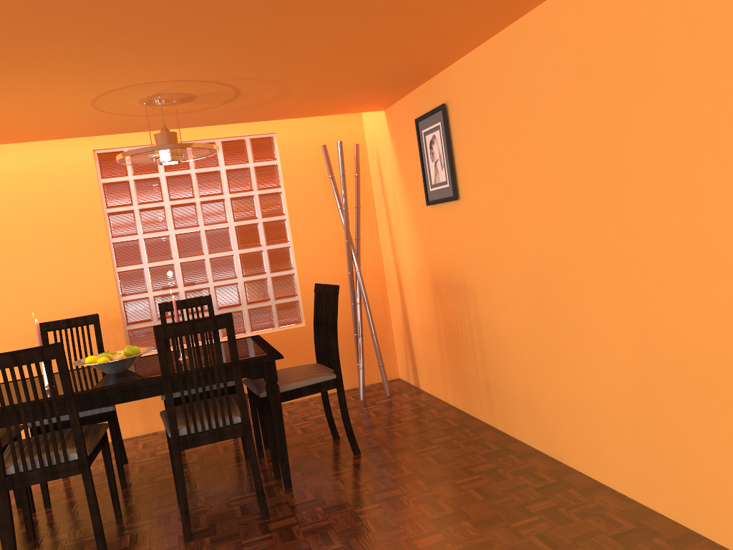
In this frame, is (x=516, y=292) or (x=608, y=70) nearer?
(x=608, y=70)

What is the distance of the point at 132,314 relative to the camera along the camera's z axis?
3808 millimetres

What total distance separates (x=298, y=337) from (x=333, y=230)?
2.41 feet

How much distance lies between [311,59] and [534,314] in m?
1.34

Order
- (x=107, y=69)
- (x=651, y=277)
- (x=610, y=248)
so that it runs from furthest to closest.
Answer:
(x=107, y=69) > (x=610, y=248) > (x=651, y=277)

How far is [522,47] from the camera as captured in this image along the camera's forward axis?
2.34 meters

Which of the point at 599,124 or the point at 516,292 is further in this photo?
the point at 516,292

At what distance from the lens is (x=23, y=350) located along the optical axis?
2.13 m

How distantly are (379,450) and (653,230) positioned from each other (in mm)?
1666

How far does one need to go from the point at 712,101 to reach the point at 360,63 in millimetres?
1438

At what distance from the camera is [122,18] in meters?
1.78

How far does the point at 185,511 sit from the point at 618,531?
58.8 inches

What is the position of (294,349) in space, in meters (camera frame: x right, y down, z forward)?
(-0.46, 0.48, 4.09)

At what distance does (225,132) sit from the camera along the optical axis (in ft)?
12.9

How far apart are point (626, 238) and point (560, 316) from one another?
1.63 feet

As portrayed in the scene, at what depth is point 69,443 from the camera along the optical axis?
91.0 inches

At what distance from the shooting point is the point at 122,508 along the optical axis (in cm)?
273

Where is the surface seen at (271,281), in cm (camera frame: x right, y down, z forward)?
(-60, 4, 404)

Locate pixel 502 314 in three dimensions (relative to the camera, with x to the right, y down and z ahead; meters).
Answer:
(0.60, 0.17, 2.80)

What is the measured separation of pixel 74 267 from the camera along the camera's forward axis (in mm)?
3689

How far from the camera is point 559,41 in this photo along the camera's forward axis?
2133mm

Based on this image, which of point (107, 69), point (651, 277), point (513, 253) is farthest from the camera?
point (513, 253)

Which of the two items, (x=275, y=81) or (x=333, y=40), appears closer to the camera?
(x=333, y=40)
